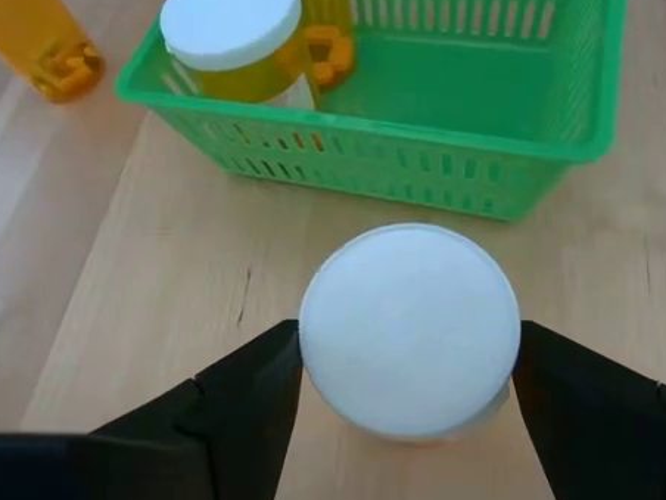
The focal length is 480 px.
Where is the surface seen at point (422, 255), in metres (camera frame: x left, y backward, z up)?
(-0.019, -0.101, -0.001)

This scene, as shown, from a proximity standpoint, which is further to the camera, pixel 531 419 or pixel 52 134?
pixel 52 134

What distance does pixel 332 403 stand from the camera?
92 millimetres

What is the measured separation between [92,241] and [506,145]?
6.70 inches

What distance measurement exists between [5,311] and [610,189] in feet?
0.793

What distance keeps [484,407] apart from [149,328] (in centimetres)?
13.5

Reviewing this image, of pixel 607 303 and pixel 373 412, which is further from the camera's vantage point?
pixel 607 303

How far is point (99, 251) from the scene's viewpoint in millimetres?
202

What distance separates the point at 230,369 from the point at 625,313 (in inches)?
5.26

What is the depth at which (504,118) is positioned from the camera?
0.194 metres

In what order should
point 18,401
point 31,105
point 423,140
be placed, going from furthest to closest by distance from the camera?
point 31,105
point 18,401
point 423,140

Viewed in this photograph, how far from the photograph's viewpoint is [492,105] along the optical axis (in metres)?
0.199

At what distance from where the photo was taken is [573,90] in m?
0.155

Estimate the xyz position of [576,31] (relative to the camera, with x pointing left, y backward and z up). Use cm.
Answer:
(-8.8, -16.9, 7.8)

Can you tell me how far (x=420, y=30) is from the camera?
217 mm

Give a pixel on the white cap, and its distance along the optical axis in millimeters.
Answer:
(321, 337), 98 millimeters

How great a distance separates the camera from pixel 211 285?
0.606 feet

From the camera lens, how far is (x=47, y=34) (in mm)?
226
